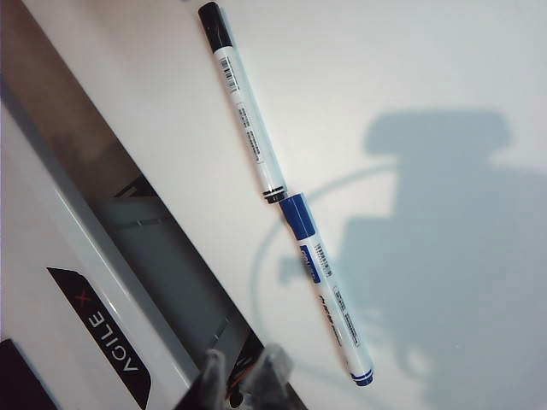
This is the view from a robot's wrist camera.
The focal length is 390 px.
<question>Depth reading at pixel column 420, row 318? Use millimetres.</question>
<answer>275 mm</answer>
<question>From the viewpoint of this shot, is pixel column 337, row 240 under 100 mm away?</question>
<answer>nope</answer>
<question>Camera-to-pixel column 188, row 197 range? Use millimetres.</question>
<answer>300 mm</answer>
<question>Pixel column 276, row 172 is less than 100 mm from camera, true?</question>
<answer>nope</answer>
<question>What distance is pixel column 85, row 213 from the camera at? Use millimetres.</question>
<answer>344 mm</answer>
